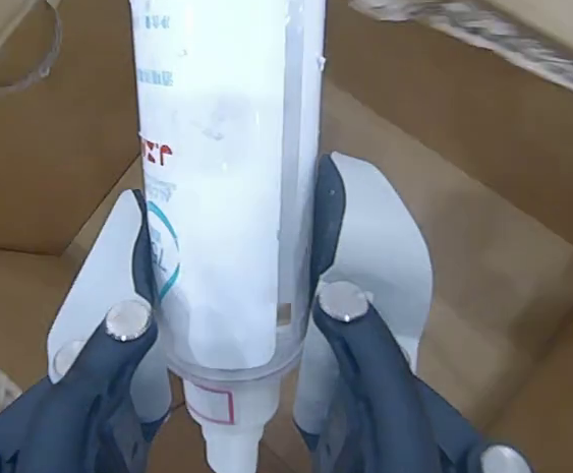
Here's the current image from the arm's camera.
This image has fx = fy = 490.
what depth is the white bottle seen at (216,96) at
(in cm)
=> About 8.8 centimeters
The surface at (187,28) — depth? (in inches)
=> About 3.3 inches
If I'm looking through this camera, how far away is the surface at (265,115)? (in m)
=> About 0.092 meters
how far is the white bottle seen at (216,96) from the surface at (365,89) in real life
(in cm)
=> About 22.5 centimeters
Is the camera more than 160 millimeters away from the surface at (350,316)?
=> No
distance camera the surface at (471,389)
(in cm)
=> About 30.7 centimeters
